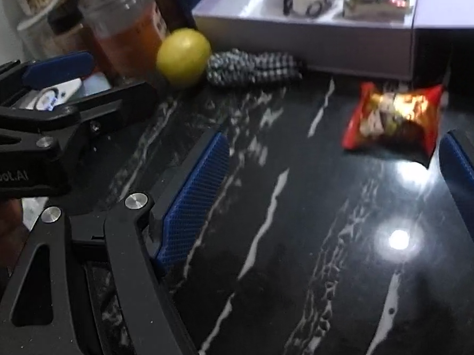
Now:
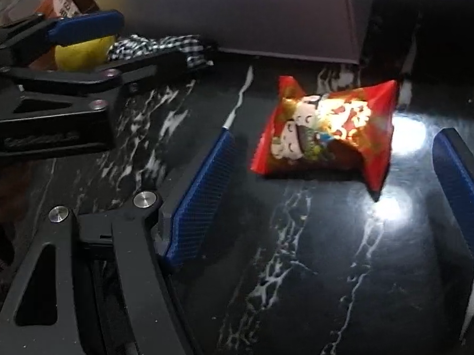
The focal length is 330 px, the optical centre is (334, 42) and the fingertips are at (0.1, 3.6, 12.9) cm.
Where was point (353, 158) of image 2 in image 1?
[417, 132]
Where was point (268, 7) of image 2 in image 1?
[343, 37]
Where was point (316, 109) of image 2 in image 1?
[393, 100]
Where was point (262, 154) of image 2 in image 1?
[352, 134]
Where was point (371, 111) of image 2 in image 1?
[428, 102]
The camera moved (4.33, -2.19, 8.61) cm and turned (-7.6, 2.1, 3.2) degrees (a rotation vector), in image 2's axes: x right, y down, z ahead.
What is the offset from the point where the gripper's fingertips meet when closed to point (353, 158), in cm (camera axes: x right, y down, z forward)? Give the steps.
Same point in image 1: (417, 132)
Lens distortion: small
With the camera's turn undone = (417, 132) rotated by (7.6, -2.1, -3.2) degrees = (406, 82)
Shift in y = 82 - 158 = -76 px
Pixels from centre = 82 - 42 = 40 px
Depth = (focal length × move down - pixels from centre × move ahead) / shift = (330 × (-2.19) - 40 × 8.61) / (-76) = (-722.7 - 344.4) / (-76) = -1067.1 / (-76) = 14.0 cm
Right of the camera ≈ 0.8 cm
Down from the camera ≈ 5.2 cm
Offset = (right, down, depth) - fingertips = (0.8, 5.2, 14.0) - (0.1, 3.6, 12.9) = (0.7, 1.6, 1.1) cm
Is that point where the fingertips would close? maybe
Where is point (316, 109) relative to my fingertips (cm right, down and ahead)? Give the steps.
Same point in image 1: (393, 100)
Lens distortion: small
With the camera's turn undone = (393, 100) rotated by (7.6, -2.1, -3.2) degrees = (382, 52)
Shift in x = 382 - 316 = 66 px
Pixels from centre = 382 - 334 = 48 px
Depth = (focal length × move right - pixels from centre × move ahead) / shift = (330 × 4.33 - 48 × 8.61) / 66 = (1428.9 - 413.28) / 66 = 1015.62 / 66 = 15.4 cm
Right of the camera = (x - centre x) × depth / focal length = (316 - 334) × 15.4 / 330 = -0.8 cm
Down from the camera = (y - centre y) × depth / focal length = (109 - 42) × 15.4 / 330 = 3.1 cm
Offset = (right, down, depth) - fingertips = (-0.8, 3.1, 15.4) - (0.1, 3.6, 12.9) = (-0.9, -0.5, 2.5) cm
Is that point where the fingertips would close? no
